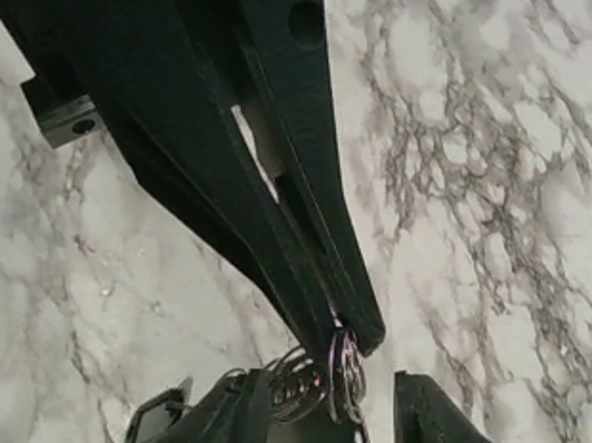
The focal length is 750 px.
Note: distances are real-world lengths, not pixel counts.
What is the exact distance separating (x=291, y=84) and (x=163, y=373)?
0.30 m

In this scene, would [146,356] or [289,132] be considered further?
[146,356]

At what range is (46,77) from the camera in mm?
194

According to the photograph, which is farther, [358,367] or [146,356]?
[146,356]

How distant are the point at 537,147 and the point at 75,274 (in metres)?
0.38

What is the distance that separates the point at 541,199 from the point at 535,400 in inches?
6.80

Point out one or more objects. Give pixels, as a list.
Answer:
- keyring (344, 371)

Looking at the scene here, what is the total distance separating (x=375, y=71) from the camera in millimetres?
596

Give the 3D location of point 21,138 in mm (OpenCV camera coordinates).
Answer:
(-163, -49, 468)

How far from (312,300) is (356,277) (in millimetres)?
12

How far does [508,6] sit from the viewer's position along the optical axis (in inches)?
27.49

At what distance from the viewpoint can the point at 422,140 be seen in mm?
577

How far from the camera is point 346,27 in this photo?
610 millimetres

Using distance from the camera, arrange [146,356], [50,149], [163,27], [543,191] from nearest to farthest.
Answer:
[163,27] → [146,356] → [50,149] → [543,191]

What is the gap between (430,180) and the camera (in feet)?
1.83

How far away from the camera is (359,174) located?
1.771 feet

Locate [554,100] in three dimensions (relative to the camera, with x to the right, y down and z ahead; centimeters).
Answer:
(22.8, -10.7, 65.4)

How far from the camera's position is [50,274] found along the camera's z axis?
43.1cm
